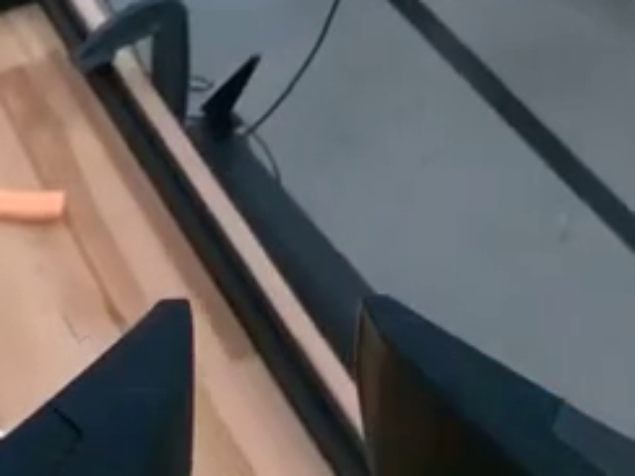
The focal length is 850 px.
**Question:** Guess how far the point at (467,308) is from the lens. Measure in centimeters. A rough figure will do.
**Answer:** 156cm

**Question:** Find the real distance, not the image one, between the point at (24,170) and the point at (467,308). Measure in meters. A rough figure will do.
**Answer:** 1.10m

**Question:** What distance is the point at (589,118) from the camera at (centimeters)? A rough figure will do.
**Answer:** 186cm

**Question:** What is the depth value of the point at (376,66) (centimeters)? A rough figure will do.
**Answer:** 185cm

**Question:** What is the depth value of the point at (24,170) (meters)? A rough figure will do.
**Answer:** 0.57m

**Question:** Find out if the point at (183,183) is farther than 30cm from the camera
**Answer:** yep

